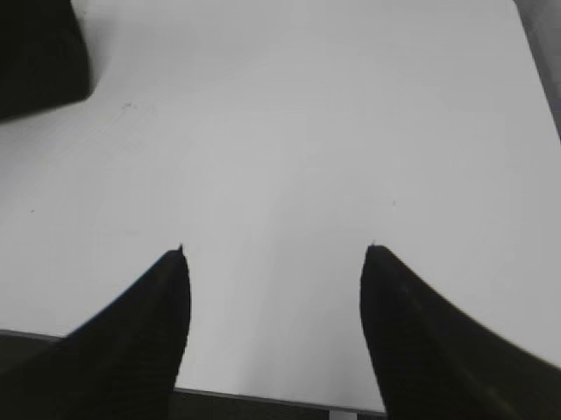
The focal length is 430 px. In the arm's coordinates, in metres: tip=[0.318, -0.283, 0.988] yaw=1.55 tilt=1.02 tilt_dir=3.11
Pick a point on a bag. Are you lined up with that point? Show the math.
Bag: at (39, 58)
Spot straight below the gripper: (268, 408)
Gap right in the image ≈ -0.220 m
Gap up in the image ≈ 0.300 m
Image right, in the arm's axes = (cos(yaw), sin(yaw)) = (cos(1.55), sin(1.55)) = (0.021, 1.000)
Image up, in the arm's axes = (-sin(yaw), cos(yaw)) = (-1.000, 0.021)
Move = gap right * image right + gap up * image up = -0.220 * (0.021, 1.000) + 0.300 * (-1.000, 0.021) = (-0.305, -0.214) m
New position = tip + move = (0.318, -0.283) + (-0.305, -0.214) = (0.013, -0.497) m
Length of the move = sqrt((-0.305)^2 + (-0.214)^2) = 0.373 m
Lined up (within 0.02 m)? 0.373 >= 0.02, so no
